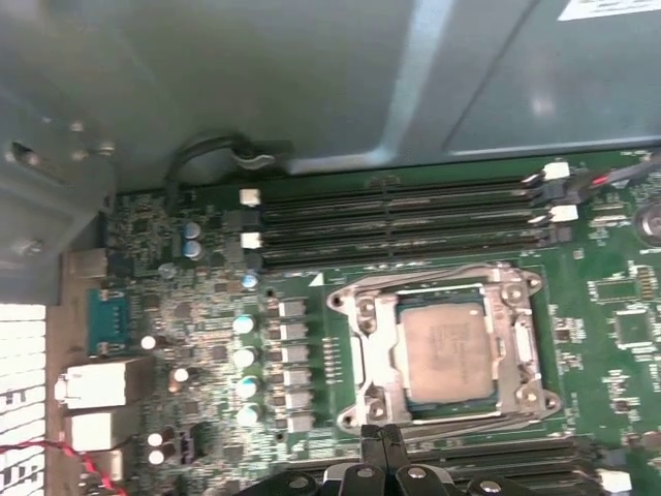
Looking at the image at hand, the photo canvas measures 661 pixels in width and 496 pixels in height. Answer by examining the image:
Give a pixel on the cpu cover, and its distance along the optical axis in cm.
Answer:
[516,342], 18.5 cm

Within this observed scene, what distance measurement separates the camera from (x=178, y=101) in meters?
0.136

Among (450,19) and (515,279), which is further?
(515,279)

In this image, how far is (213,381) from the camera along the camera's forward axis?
191mm

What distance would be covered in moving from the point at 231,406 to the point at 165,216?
0.322ft

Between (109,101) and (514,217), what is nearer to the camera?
(109,101)

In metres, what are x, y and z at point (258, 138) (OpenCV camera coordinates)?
(-0.031, -0.048, 0.173)

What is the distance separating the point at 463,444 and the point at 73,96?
0.202m

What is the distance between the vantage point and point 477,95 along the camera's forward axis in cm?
14.5

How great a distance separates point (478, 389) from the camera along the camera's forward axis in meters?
0.181

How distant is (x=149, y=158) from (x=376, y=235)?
0.352ft

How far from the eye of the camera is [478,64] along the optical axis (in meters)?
0.126

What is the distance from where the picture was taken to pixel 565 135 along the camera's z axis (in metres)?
0.188

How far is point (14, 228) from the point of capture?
12.4 centimetres

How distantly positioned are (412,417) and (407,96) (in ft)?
0.447

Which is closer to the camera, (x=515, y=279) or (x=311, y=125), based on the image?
(x=311, y=125)

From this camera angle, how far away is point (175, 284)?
0.199 meters

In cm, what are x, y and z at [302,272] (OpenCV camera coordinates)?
(-1.4, 0.9, 19.8)
